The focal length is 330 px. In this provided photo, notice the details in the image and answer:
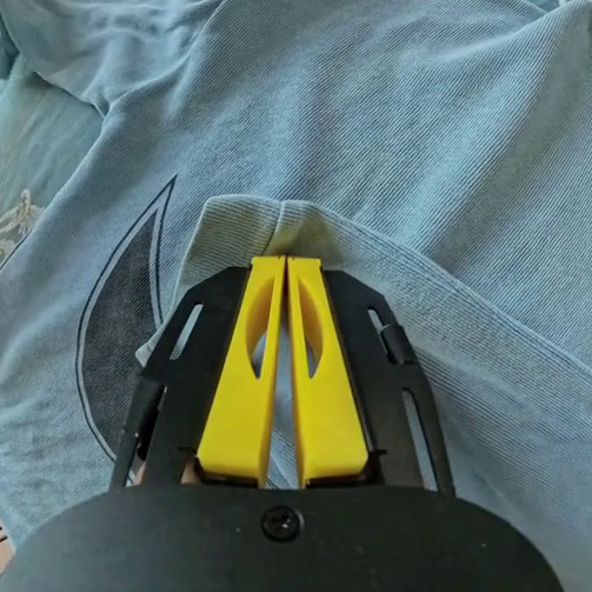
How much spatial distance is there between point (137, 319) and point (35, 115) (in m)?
0.305

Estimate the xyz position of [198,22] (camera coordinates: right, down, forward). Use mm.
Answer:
(-88, -245, 227)

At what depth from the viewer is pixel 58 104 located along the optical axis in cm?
28.5

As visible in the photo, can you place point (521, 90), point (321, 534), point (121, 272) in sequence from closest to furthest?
point (321, 534) < point (521, 90) < point (121, 272)

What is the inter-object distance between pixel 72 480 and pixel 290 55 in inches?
18.48

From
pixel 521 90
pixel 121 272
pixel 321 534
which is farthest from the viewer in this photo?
pixel 121 272

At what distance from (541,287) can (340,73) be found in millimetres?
226

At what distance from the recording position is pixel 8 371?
0.291 m

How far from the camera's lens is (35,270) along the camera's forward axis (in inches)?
10.92

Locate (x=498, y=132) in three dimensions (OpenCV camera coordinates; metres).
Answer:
(0.148, -0.115, 0.195)

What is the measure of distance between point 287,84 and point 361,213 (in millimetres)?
126

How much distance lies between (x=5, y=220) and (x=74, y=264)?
149 mm

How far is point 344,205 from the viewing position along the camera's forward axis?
0.230 metres

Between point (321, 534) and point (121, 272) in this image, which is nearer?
point (321, 534)

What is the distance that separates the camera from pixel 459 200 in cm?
20.5

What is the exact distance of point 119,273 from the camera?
263 millimetres

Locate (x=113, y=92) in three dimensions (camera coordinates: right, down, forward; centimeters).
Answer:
(-18.0, -19.7, 25.6)

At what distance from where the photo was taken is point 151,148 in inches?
10.08

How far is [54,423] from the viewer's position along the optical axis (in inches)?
11.06

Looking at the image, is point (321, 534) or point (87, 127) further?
point (87, 127)

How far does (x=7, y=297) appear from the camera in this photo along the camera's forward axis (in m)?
0.286

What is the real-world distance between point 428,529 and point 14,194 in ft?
1.510

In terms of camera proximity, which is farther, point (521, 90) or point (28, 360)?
point (28, 360)
